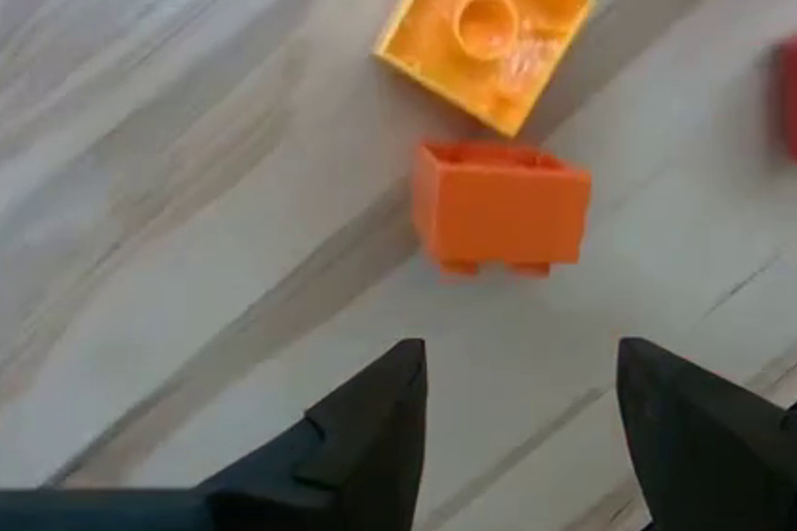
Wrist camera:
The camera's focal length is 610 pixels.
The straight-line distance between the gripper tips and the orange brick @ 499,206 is 3.1cm.
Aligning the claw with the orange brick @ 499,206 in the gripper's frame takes 0.3cm to the left and 2.5cm up.
